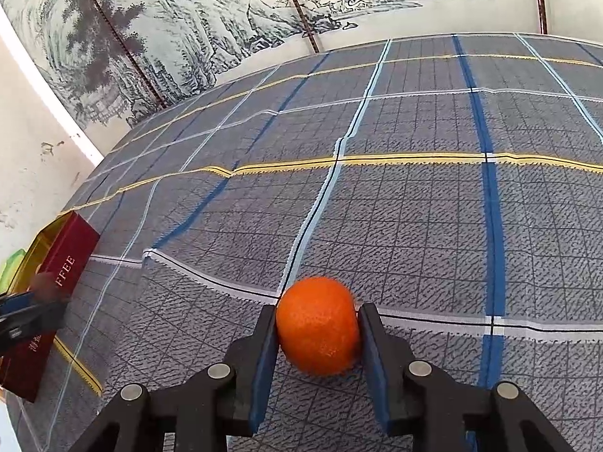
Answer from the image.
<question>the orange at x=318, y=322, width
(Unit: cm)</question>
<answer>2.9 centimeters</answer>
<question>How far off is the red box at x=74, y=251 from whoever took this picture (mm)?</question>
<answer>263 millimeters</answer>
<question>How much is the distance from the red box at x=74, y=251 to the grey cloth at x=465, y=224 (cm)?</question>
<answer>38.6 centimeters</answer>
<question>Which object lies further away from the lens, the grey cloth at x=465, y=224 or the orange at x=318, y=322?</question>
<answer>the grey cloth</answer>
